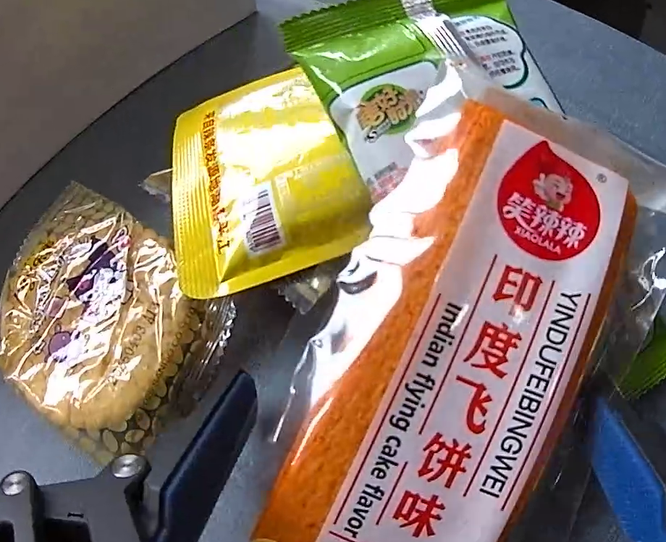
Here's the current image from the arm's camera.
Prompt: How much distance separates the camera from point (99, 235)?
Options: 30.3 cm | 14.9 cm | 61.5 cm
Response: 14.9 cm

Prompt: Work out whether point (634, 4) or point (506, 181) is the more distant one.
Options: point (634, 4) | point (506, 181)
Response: point (634, 4)

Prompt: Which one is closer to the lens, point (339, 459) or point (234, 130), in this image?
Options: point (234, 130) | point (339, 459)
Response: point (339, 459)

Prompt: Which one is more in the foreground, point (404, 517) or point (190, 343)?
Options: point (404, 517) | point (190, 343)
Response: point (404, 517)

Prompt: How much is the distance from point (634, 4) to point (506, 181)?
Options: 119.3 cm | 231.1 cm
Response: 119.3 cm

